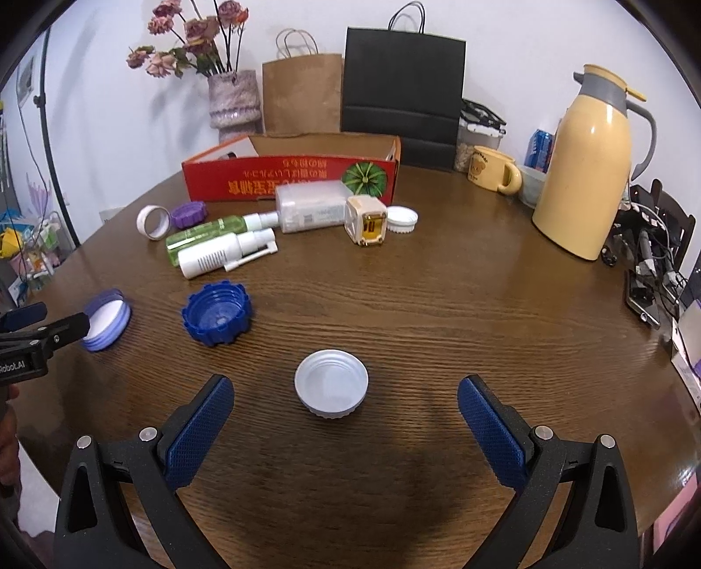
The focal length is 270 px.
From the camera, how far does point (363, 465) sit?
0.122m

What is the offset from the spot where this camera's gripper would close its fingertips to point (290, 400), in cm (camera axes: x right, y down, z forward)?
(-3.4, 2.5, 2.0)

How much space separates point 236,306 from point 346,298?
0.087 metres

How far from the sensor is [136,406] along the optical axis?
13.1 centimetres

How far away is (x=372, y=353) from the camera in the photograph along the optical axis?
0.176 metres

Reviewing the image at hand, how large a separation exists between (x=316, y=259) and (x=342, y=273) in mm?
33

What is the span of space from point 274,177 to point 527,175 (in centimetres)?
44.3

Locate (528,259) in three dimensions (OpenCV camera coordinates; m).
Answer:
(0.223, -0.046, 0.275)

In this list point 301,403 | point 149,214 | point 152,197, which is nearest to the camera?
point 301,403

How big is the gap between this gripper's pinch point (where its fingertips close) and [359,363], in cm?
2.4

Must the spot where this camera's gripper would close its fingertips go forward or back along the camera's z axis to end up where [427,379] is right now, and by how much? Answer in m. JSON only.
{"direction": "forward", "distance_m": 0.032}

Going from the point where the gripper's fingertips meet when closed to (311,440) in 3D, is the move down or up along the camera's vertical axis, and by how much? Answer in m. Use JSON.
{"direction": "down", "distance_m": 0.042}

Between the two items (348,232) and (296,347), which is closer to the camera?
(296,347)

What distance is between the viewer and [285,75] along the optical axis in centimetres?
46.2

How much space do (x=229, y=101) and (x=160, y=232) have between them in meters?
0.400

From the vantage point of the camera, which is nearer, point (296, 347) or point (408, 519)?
point (408, 519)

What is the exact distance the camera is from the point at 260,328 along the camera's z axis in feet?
0.620

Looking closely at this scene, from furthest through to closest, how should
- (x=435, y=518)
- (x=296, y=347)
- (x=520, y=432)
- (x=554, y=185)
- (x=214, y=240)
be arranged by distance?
1. (x=554, y=185)
2. (x=214, y=240)
3. (x=296, y=347)
4. (x=435, y=518)
5. (x=520, y=432)

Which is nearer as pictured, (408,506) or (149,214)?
(408,506)

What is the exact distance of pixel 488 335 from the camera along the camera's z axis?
0.188 metres

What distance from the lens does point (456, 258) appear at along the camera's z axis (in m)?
0.264

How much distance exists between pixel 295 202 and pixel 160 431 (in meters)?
0.248

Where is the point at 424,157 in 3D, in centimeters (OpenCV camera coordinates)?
(17.0, -30.3, 51.3)

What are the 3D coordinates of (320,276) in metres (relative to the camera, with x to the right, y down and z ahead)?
(-0.023, -0.018, 0.235)

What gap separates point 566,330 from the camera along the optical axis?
7.51 inches

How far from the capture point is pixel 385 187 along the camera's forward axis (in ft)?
1.033

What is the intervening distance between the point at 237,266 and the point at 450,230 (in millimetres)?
249
